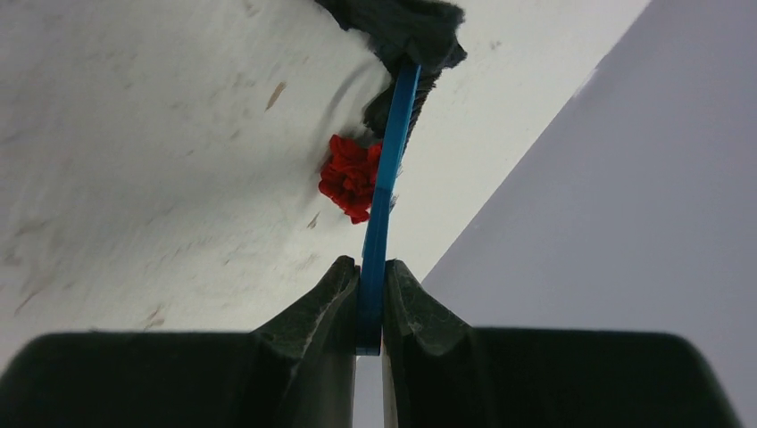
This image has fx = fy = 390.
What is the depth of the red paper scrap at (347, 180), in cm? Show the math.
Actual span ~ 3.5 cm
Edges: (342, 209), (355, 140)
Span in the image = sqrt((355 - 342)**2 + (209 - 140)**2) = 70 px
Distance from the camera = focal length * actual span / span in the image = 390 * 3.5 / 70 = 19.5 cm
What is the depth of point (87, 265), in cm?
13.9
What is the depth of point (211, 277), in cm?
19.4
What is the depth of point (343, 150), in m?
0.187
